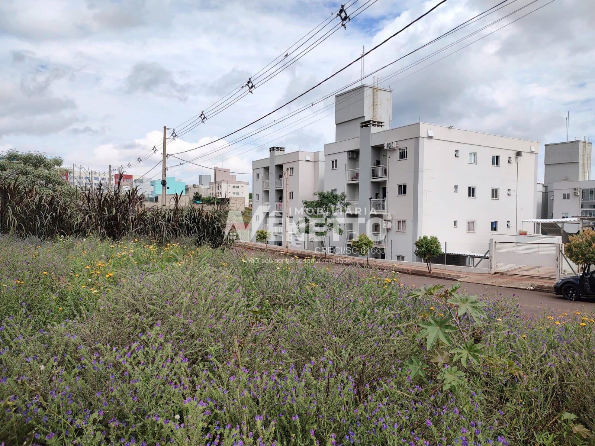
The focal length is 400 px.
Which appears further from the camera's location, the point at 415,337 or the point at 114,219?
the point at 114,219

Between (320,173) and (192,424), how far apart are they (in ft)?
124

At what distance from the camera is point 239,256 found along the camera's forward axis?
23.8 ft

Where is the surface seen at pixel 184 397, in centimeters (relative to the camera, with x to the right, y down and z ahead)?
(-75, 115, 262)

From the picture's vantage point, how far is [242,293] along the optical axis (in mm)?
4633

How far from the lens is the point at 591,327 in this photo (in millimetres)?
3578

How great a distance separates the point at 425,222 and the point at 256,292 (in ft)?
74.4

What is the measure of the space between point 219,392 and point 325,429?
666mm

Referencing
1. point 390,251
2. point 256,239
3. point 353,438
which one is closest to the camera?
point 353,438

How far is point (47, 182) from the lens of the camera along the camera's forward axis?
31.9 m

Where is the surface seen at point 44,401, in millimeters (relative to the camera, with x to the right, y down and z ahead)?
(-1571, 1109, 2459)

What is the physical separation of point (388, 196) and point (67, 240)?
73.7 feet

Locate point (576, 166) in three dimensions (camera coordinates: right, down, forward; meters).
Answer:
(34.28, -6.92, 48.66)

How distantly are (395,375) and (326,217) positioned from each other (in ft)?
93.9

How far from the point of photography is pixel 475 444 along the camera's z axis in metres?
2.12

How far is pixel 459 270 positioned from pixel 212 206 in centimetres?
1287

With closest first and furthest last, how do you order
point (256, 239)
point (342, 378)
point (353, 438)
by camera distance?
1. point (353, 438)
2. point (342, 378)
3. point (256, 239)

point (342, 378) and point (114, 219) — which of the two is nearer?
point (342, 378)

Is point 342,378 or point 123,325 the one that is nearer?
point 342,378

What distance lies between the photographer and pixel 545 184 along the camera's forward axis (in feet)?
167

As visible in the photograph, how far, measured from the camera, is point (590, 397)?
256 centimetres

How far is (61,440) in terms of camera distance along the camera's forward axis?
6.97ft

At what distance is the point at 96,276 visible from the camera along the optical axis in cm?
532
